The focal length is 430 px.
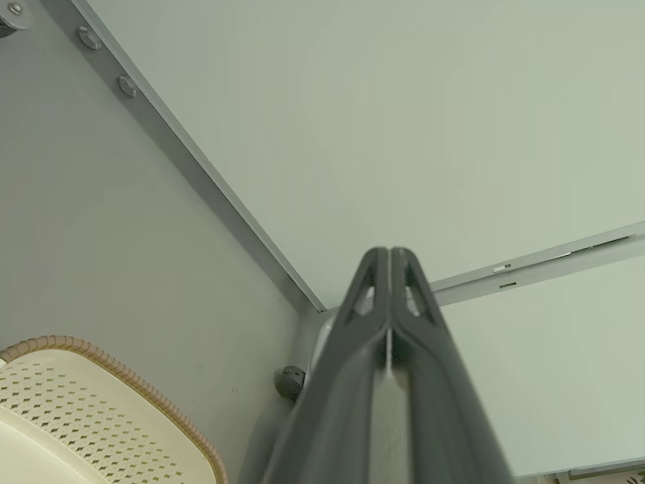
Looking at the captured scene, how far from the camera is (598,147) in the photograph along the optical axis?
61.9 cm

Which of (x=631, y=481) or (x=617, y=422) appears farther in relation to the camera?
(x=631, y=481)

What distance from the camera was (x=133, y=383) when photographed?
0.407 metres

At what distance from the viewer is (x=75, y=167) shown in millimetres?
602

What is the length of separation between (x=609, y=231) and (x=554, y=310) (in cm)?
20.6

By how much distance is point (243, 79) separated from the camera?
2.076 ft

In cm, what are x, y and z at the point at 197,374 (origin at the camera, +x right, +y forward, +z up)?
(-18.7, 67.5, -20.1)

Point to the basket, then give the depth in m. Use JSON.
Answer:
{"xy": [35, 452], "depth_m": 0.447}

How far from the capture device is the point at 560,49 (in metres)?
0.539

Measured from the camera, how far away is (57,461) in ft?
1.515

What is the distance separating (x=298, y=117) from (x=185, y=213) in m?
0.257

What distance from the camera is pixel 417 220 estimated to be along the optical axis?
2.481 feet

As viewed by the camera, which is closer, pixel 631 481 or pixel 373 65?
pixel 373 65

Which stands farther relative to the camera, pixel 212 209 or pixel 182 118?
pixel 212 209

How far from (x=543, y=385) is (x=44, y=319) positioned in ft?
3.330

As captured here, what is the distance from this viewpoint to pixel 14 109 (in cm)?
55.3

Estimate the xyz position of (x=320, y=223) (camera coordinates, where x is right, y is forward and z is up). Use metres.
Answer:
(-0.001, 0.789, 0.033)

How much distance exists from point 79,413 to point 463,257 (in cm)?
63.6
